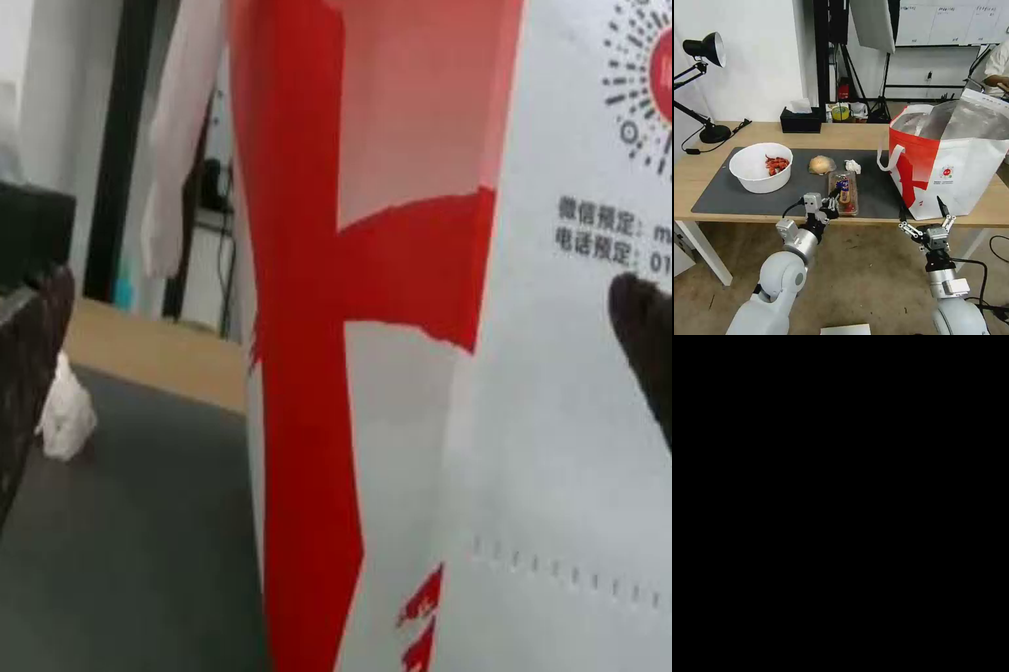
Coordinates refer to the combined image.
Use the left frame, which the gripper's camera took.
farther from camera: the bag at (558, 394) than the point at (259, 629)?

No.

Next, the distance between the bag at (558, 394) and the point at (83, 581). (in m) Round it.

0.22 m.

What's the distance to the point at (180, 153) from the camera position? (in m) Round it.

0.23 m.

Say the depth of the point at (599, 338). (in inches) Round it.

7 in.

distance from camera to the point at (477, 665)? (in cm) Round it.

17 cm.

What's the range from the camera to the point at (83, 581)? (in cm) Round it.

29 cm.

